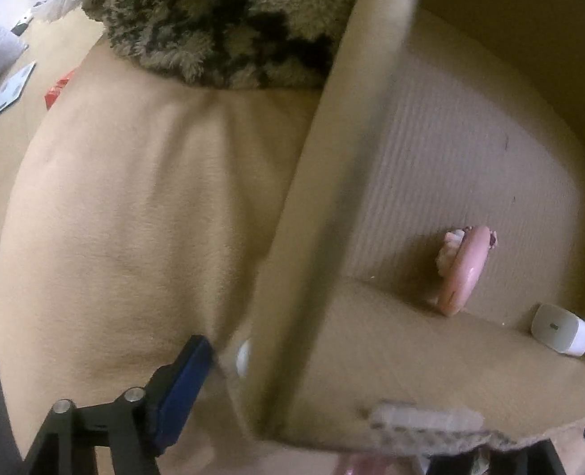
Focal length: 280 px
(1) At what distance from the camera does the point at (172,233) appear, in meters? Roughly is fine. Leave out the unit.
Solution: 0.11
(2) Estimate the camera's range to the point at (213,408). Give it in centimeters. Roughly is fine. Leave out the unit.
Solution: 9
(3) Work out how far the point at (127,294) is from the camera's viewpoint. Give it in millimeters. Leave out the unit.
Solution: 100
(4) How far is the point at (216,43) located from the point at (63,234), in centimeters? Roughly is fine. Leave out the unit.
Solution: 12
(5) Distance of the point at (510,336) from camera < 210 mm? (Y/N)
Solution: Y.
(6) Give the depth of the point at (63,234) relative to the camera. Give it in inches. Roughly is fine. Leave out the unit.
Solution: 4
